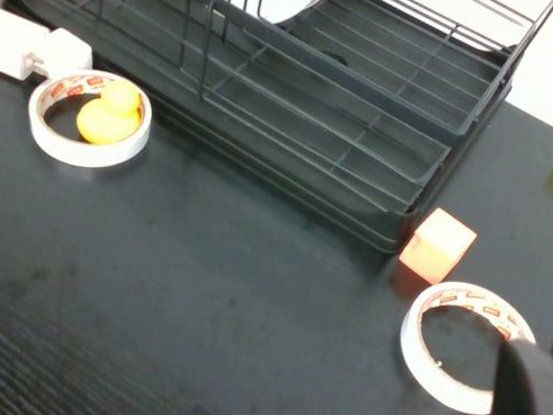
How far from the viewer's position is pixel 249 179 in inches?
21.79

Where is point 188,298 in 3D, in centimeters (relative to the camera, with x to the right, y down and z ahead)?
(-6.1, 6.3, 47.1)

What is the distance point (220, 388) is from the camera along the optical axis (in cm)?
43.5

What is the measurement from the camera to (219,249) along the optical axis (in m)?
0.503

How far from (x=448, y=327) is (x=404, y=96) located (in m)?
0.251

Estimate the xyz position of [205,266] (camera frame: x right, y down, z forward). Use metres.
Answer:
(-0.051, 0.043, 0.490)

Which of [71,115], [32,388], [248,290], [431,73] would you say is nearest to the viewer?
[32,388]

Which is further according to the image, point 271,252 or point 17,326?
point 271,252

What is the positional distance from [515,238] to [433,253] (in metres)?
0.112

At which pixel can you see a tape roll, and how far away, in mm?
(467, 344), 498 mm

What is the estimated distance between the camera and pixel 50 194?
1.645 feet

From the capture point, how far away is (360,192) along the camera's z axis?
55.6cm

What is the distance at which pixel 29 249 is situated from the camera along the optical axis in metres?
0.468

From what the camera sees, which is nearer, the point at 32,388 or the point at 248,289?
the point at 32,388

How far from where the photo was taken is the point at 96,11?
636 mm

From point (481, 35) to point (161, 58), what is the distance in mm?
348

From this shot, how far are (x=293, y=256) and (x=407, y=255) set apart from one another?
0.089 m

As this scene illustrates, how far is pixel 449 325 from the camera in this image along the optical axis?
0.506 meters
